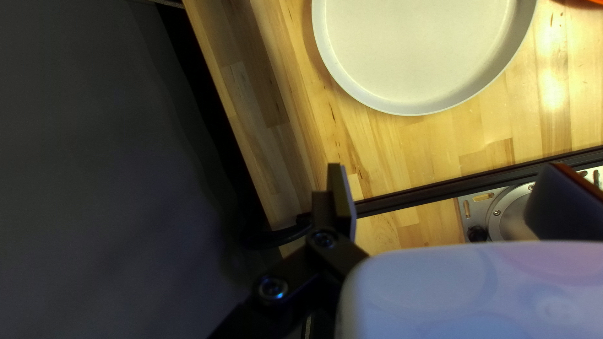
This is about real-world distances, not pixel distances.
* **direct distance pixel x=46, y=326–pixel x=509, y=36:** 56.6 centimeters
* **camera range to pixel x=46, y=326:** 28.4 centimeters
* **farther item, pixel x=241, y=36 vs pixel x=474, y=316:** pixel x=241, y=36
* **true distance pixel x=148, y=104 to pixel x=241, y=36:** 17.3 centimeters
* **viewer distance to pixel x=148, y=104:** 48.6 centimeters
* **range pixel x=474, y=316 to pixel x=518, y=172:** 47.2 centimeters
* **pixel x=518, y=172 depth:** 45.5 centimeters
